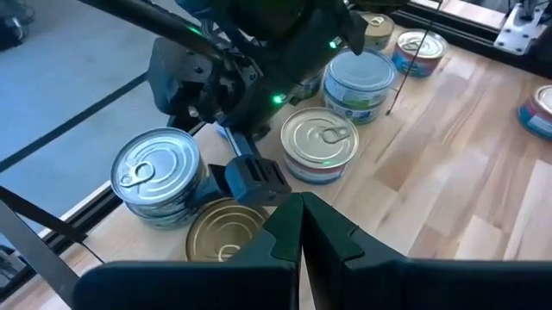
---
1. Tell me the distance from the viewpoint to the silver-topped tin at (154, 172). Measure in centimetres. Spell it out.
twenty-six centimetres
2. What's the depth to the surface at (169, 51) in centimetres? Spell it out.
eighteen centimetres
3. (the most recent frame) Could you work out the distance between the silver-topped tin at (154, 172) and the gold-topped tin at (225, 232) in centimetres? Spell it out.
nine centimetres
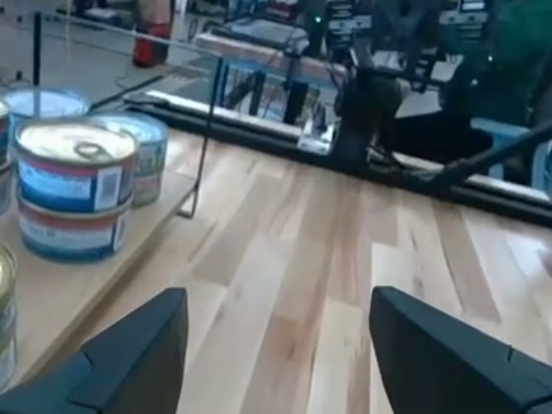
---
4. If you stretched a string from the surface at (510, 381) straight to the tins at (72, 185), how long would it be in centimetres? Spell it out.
thirty-one centimetres
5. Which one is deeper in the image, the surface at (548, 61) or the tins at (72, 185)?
the surface at (548, 61)
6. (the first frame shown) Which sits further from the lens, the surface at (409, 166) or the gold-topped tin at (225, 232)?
the surface at (409, 166)
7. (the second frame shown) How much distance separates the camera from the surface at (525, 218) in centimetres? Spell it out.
seventy-four centimetres
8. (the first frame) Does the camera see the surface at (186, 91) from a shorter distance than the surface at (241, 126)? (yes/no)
yes
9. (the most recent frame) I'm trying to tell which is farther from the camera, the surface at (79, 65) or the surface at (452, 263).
the surface at (79, 65)
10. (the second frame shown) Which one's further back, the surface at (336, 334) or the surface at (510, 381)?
the surface at (336, 334)
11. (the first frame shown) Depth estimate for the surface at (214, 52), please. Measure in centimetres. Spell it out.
eighteen centimetres
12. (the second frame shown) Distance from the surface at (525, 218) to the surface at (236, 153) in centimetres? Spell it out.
forty-four centimetres
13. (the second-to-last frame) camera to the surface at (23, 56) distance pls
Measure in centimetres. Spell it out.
one hundred ninety-five centimetres
